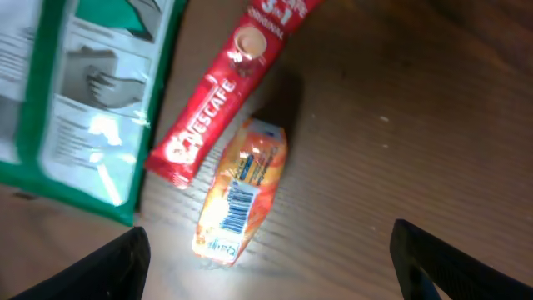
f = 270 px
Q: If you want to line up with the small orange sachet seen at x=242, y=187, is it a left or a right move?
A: Left.
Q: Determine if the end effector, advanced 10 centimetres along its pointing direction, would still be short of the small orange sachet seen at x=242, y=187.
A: No.
